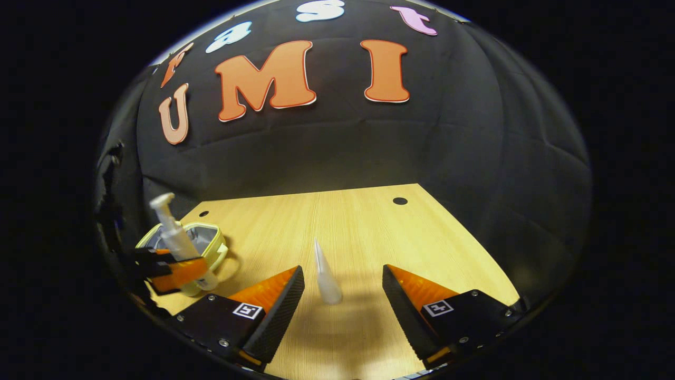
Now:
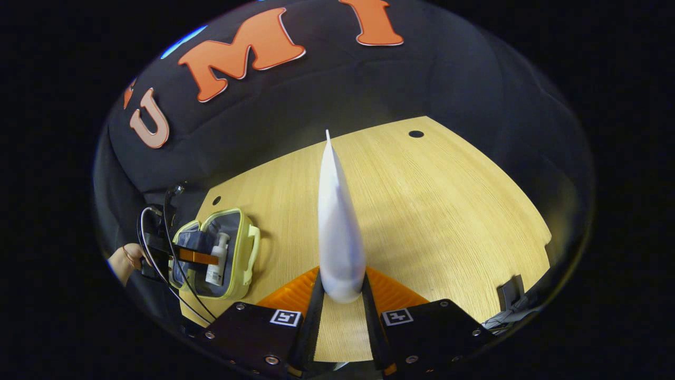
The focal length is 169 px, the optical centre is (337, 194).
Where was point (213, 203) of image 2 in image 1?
[200, 215]
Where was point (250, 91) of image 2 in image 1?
[262, 125]
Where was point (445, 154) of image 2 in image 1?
[421, 222]
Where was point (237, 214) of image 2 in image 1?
[214, 231]
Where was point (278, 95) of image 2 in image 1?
[285, 138]
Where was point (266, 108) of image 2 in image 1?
[271, 148]
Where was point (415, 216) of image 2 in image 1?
[368, 276]
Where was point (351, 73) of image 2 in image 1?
[353, 132]
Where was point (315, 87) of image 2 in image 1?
[318, 139]
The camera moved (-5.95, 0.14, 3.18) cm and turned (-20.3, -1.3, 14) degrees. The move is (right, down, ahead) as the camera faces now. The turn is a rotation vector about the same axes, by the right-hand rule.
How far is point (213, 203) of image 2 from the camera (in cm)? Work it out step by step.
In image 1: (200, 215)
Lens distortion: too large to triangulate
Depth ~ 59.9 cm
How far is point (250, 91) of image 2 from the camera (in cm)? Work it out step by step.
In image 1: (262, 125)
Lens distortion: too large to triangulate
Depth ~ 37.1 cm
